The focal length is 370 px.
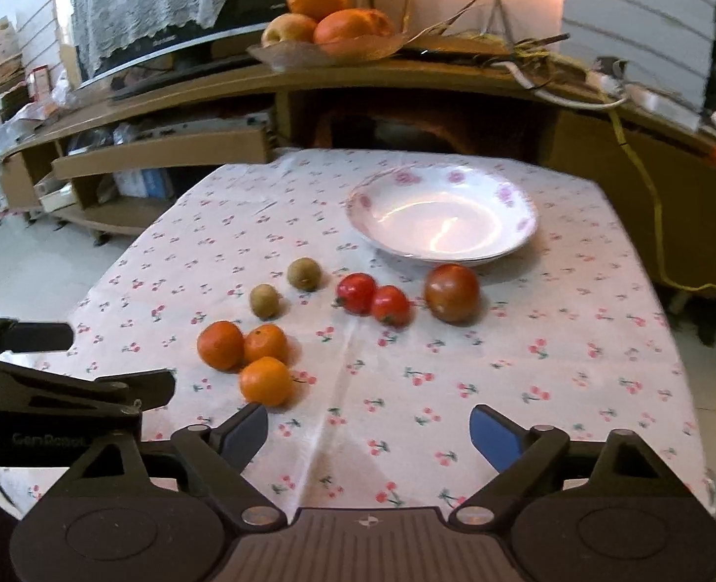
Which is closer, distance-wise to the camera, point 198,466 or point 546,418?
point 198,466

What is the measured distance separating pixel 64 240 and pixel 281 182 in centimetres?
108.6

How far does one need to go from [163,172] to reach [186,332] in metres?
0.608

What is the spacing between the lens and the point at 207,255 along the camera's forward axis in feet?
1.166

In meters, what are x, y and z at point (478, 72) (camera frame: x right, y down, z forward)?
(0.157, -0.297, 0.410)

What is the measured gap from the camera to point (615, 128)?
0.374 metres

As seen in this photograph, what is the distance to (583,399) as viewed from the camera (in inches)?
7.99

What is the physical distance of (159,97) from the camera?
47.6 centimetres

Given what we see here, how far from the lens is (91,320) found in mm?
291

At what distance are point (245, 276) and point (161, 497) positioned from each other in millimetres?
285

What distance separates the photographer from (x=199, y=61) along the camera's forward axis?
0.728m

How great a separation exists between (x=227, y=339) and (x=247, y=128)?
1.251 feet

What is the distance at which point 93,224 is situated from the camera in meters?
0.749

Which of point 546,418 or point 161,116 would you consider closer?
point 546,418

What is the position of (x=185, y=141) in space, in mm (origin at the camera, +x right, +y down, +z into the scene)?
(-287, -253, 526)

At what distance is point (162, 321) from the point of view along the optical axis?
0.288 m

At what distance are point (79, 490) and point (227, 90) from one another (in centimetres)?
54.5

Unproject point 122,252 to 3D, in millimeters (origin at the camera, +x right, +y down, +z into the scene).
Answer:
(-634, -116, 838)

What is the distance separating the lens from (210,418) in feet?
0.718

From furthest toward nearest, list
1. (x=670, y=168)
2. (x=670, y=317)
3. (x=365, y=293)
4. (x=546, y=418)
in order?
(x=670, y=317)
(x=670, y=168)
(x=365, y=293)
(x=546, y=418)

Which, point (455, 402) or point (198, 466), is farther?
point (455, 402)

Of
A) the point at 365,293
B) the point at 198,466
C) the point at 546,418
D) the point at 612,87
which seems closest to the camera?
the point at 198,466

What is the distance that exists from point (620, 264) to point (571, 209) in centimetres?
10.4
